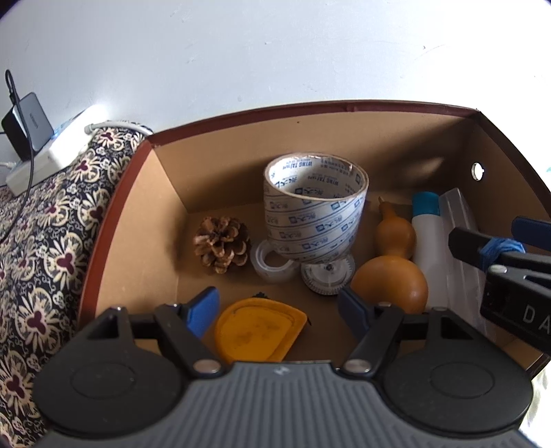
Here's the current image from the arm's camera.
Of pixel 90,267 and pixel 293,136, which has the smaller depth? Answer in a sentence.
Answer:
Between pixel 90,267 and pixel 293,136, the lens is nearest to pixel 90,267.
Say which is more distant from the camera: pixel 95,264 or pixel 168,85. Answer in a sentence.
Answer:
Between pixel 95,264 and pixel 168,85, the one lying at greater depth is pixel 168,85.
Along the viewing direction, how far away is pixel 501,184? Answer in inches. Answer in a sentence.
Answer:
From the viewpoint of this photo, pixel 501,184 is 6.6 in away.
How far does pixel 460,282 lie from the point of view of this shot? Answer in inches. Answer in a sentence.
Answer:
From the look of it, pixel 460,282 is 6.2 in from the camera.
